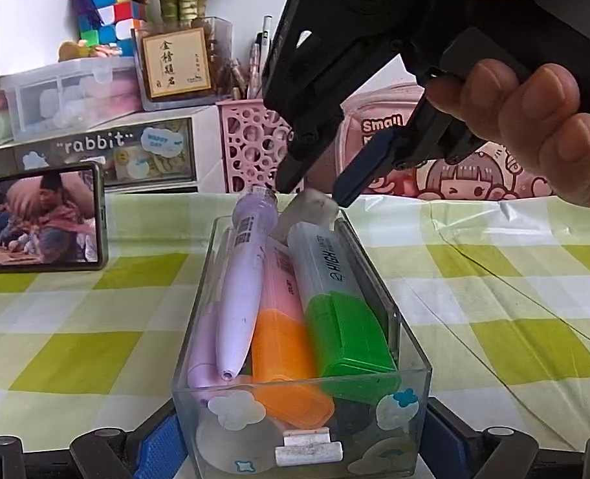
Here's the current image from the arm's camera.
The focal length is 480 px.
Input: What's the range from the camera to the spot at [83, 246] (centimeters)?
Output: That's 32.0 cm.
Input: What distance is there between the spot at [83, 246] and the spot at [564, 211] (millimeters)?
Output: approx 363 mm
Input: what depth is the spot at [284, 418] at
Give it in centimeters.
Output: Depth: 11.9 cm.
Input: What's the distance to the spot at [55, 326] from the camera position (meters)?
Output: Estimated at 0.247 m.
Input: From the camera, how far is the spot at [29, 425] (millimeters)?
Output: Roughly 167 mm from the viewpoint.
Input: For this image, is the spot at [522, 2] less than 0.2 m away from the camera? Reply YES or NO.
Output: YES
